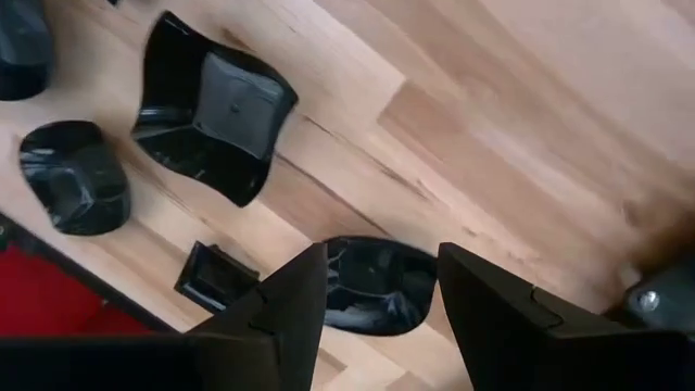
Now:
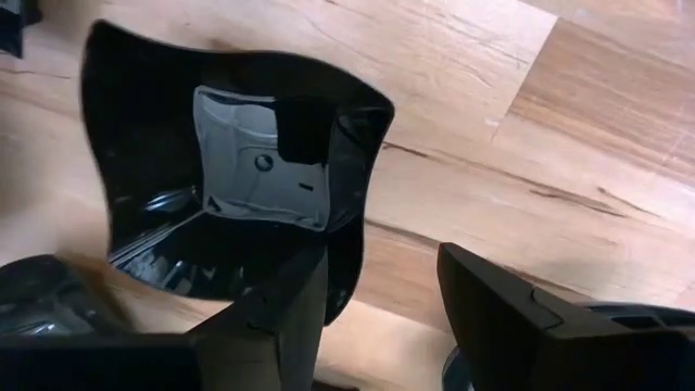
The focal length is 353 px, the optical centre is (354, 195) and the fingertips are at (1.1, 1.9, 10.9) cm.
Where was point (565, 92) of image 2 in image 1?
[407, 120]
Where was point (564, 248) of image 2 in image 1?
[394, 210]
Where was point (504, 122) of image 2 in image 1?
[372, 126]
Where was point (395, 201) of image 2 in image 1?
[306, 154]
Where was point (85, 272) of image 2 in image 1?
[111, 139]
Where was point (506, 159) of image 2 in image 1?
[371, 147]
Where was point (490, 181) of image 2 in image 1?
[361, 158]
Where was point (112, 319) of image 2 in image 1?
[116, 181]
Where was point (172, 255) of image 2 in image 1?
[166, 144]
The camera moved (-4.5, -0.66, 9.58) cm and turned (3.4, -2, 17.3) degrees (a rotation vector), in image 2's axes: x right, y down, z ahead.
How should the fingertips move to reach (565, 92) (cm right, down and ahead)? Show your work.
Match in image 1: (407, 120)
Lens distortion: small
With the camera's turn undone = (407, 120) rotated by (-3.4, 2, -17.3) degrees = (397, 127)
Disparity in x = 397 - 565 = -168 px
Pixels from centre = 397 - 354 = 43 px
Depth = (focal length · move right - pixels from centre · move ahead) / disparity = (353 · (-4.5) - 43 · 9.58) / (-168) = (-1588.5 - 411.94) / (-168) = -2000.44 / (-168) = 11.9 cm
Right of the camera = (x - centre x) · depth / focal length = (565 - 354) · 11.9 / 353 = 7.1 cm
Down from the camera = (y - centre y) · depth / focal length = (92 - 195) · 11.9 / 353 = -3.5 cm
Offset = (right, down, depth) - fingertips = (7.1, -3.5, 11.9) - (1.1, 1.9, 10.9) = (6.0, -5.4, 1.0) cm
Between the fingers? no
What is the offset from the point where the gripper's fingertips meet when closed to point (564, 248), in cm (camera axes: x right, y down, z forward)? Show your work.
Match in image 1: (394, 210)
Lens distortion: small
With the camera's turn undone = (394, 210) rotated by (-3.4, 2, -17.3) degrees = (412, 216)
Disparity in x = 412 - 564 = -152 px
Pixels from centre = 412 - 354 = 58 px
Depth = (focal length · move right - pixels from centre · move ahead) / disparity = (353 · (-4.5) - 58 · 9.58) / (-152) = (-1588.5 - 555.64) / (-152) = -2144.14 / (-152) = 14.1 cm
Right of the camera = (x - centre x) · depth / focal length = (564 - 354) · 14.1 / 353 = 8.4 cm
Down from the camera = (y - centre y) · depth / focal length = (248 - 195) · 14.1 / 353 = 2.1 cm
Offset = (right, down, depth) - fingertips = (8.4, 2.1, 14.1) - (1.1, 1.9, 10.9) = (7.3, 0.2, 3.2) cm
Between the fingers? no
